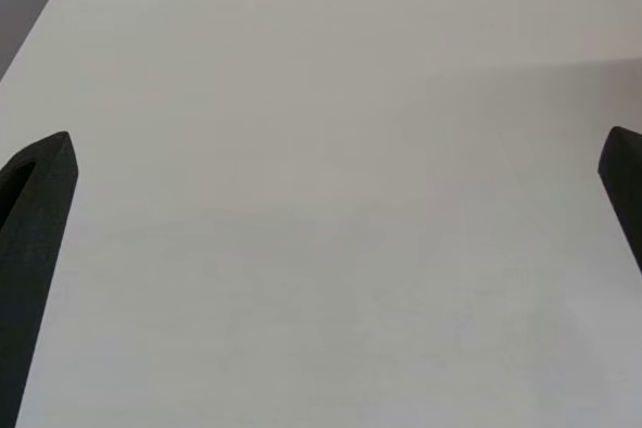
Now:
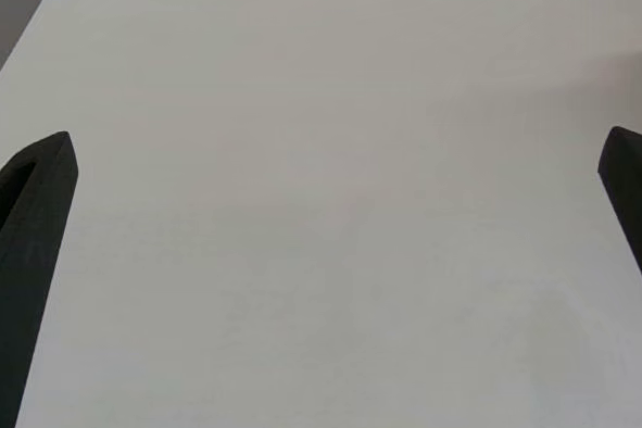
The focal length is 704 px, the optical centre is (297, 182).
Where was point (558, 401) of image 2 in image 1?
[556, 405]
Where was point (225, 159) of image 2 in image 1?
[225, 165]
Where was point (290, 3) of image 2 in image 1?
[290, 11]
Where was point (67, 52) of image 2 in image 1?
[69, 59]
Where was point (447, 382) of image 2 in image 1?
[445, 386]
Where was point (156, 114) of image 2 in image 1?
[157, 121]
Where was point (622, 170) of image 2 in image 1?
on the gripper
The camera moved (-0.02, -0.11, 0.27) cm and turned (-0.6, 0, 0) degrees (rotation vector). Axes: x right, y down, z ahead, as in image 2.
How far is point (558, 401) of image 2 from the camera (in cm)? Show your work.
Match in image 1: (556, 405)
Lens distortion: small
With the camera's turn undone = (556, 405) rotated by (0.6, 0, 0) degrees = (555, 397)
Parallax in y = 397 - 401 = -4 px, too small to triangulate
Depth: about 29.7 cm
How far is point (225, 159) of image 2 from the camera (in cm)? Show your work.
Match in image 1: (225, 165)
Lens distortion: small
With the camera's turn undone = (225, 165) rotated by (0.6, 0, 0) degrees = (225, 158)
Parallax in y = 158 - 159 = -1 px, too small to triangulate
Depth: about 43.0 cm
